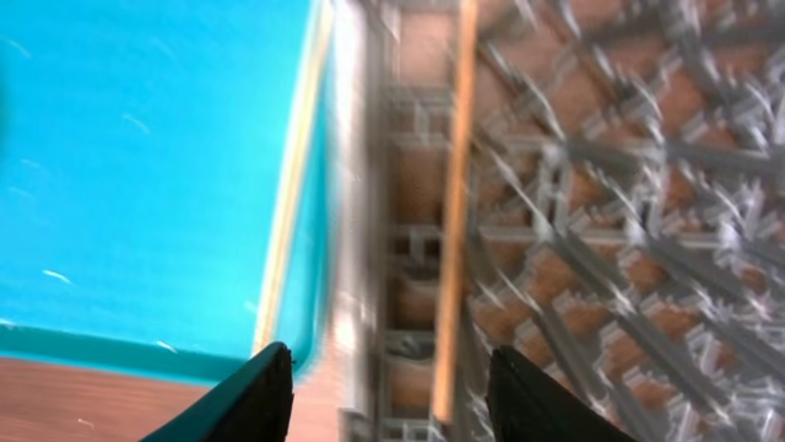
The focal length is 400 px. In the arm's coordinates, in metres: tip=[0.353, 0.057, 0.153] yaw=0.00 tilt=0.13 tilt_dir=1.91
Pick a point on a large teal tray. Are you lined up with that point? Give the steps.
Large teal tray: pixel (149, 85)
Going straight down, the gripper lands at: (401, 201)
Offset right in the picture ≈ -0.150 m
Offset up in the picture ≈ 0.066 m
Picture right, in the arm's axes = (cos(yaw), sin(yaw)) = (cos(0.00), sin(0.00)) = (1.000, 0.000)
Picture up, in the arm's axes = (-sin(yaw), cos(yaw)) = (0.000, 1.000)
Move = offset right · picture right + offset up · picture up = -0.150 · (1.000, 0.000) + 0.066 · (0.000, 1.000) = (-0.150, 0.066) m
New position = tip + move = (0.353, 0.057) + (-0.150, 0.066) = (0.203, 0.123) m
Distance to move = √((-0.150)² + 0.066²) = 0.164 m
Lined up (within 0.02 m)? 0.164 ≥ 0.02, so no
